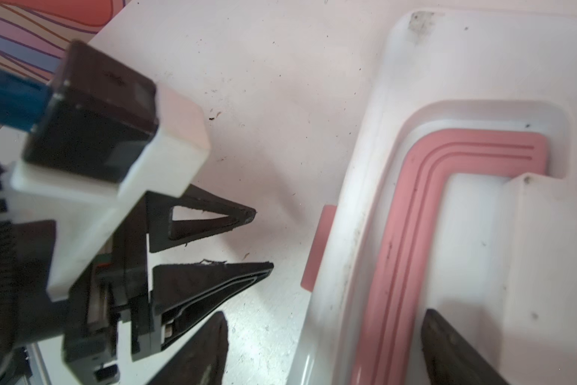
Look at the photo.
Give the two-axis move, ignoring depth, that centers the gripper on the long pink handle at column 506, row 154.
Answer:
right 3.0 inches, then up 2.0 inches
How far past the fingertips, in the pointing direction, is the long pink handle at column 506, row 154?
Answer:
1.3 inches
